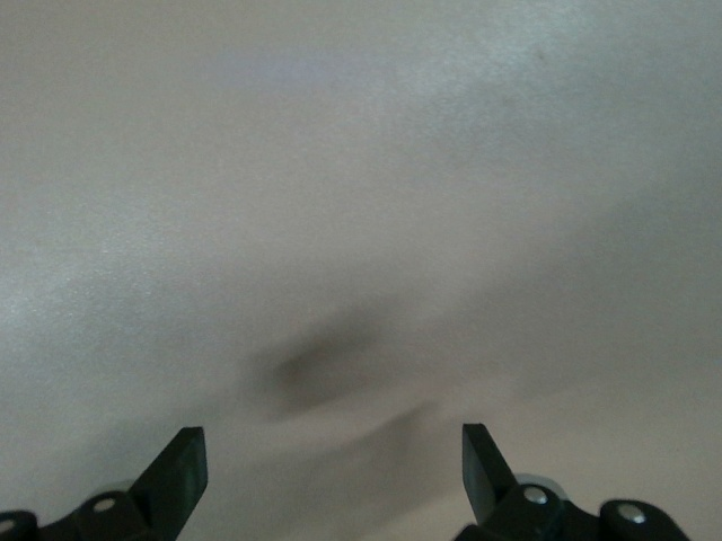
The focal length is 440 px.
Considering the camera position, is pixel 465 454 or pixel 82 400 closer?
pixel 465 454

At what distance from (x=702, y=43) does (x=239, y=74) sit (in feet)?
0.570

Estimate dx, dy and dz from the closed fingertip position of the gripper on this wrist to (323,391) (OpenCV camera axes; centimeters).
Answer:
(-0.6, -1.0, 1.8)

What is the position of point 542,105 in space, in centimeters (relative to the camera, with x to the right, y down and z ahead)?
(6.8, -6.4, 16.5)

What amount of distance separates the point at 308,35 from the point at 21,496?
0.225 meters

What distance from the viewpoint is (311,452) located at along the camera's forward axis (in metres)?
0.186

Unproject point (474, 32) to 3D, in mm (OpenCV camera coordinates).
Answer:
(41, -89, 161)

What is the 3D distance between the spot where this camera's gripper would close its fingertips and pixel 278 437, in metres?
0.035

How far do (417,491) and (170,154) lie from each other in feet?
0.568

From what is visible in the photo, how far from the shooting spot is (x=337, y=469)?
188mm

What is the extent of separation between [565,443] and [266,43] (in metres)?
0.203

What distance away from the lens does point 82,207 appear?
0.168 meters

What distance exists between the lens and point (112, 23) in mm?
158

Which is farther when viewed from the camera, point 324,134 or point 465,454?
point 324,134

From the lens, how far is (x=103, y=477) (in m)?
0.186

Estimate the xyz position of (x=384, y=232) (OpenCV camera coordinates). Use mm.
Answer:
(8, -16, 171)

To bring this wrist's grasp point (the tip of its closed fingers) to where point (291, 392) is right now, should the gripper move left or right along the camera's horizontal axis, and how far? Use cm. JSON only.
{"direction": "left", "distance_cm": 1.9}

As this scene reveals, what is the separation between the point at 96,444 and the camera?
18.3cm

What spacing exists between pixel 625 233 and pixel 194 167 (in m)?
0.171

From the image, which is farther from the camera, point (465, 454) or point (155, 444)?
point (155, 444)

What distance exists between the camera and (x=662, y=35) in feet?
0.532

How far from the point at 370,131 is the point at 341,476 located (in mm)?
144

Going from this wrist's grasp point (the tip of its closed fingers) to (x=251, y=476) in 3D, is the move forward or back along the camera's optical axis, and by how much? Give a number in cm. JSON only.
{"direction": "forward", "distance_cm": 2.4}

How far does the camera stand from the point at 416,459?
18.8 centimetres

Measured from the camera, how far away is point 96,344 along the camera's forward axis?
0.579 feet
